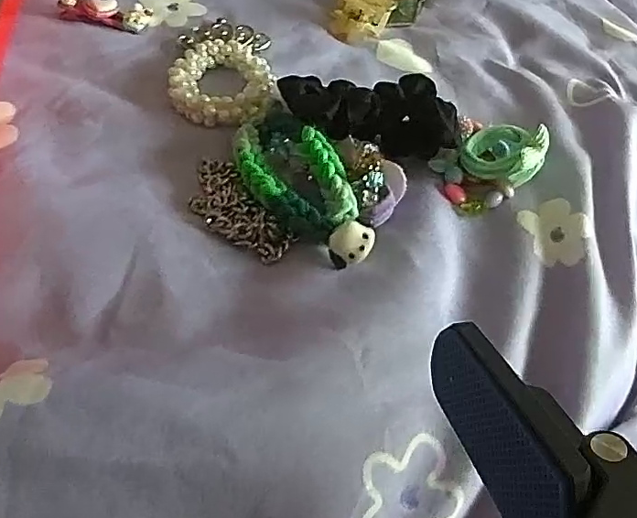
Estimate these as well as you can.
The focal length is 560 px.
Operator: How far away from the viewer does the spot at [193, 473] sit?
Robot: Roughly 0.152 meters.
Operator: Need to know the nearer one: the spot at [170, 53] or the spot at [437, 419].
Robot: The spot at [437, 419].
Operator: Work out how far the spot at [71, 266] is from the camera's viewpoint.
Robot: Roughly 0.201 meters.
